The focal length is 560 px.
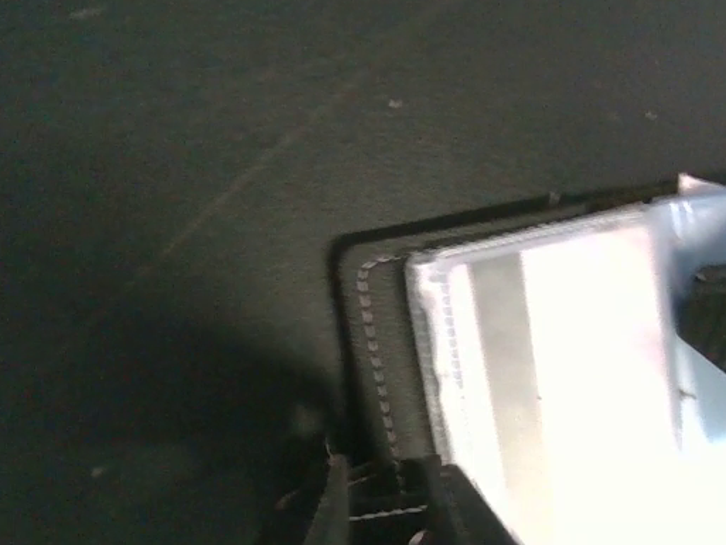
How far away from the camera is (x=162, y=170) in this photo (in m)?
0.092

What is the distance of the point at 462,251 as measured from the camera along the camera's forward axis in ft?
0.348

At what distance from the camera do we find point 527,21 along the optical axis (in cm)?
11.7

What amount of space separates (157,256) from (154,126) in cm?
2.1

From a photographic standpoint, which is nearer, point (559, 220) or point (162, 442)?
point (162, 442)

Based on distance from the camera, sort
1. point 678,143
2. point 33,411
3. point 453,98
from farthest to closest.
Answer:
point 678,143
point 453,98
point 33,411

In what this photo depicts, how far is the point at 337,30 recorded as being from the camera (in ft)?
0.334

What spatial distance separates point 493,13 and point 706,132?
0.068 metres

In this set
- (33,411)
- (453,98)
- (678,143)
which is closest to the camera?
(33,411)

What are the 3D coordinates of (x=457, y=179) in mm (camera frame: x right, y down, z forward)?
(19, -19, 112)

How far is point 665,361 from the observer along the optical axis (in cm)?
12.4

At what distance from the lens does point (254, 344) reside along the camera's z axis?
0.323ft

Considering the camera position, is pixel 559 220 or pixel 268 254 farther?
pixel 559 220

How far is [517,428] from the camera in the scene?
0.360ft

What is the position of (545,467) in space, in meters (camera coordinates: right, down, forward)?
(0.038, 0.041, 0.113)

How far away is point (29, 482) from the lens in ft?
0.284

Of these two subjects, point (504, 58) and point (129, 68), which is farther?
point (504, 58)

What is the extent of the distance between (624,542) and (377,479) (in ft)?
0.254

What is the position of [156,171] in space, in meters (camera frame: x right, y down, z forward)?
(-0.033, -0.016, 0.092)

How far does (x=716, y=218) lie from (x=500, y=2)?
0.236ft

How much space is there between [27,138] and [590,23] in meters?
0.113

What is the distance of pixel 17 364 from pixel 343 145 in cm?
6.4

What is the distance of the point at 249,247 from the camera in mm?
97
